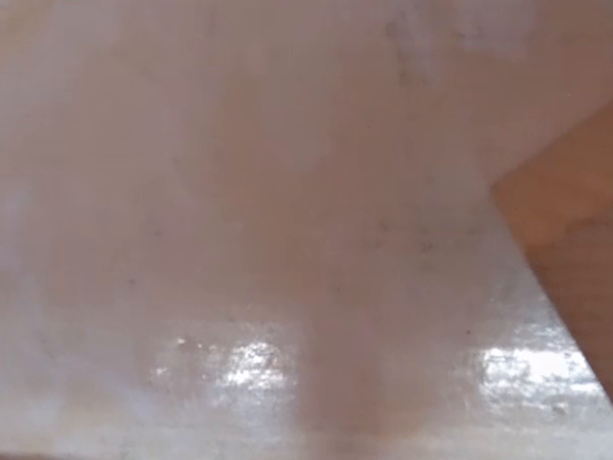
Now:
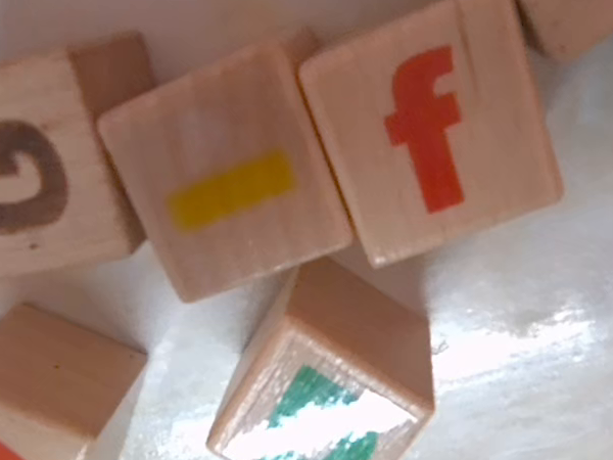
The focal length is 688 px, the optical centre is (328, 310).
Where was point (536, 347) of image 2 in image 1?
out of view
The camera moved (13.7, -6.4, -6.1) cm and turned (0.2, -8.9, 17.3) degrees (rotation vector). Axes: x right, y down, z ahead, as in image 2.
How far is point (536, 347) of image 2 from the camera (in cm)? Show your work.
Same point in image 1: out of view, so can't triangulate
Depth by eye ≈ 13.8 cm
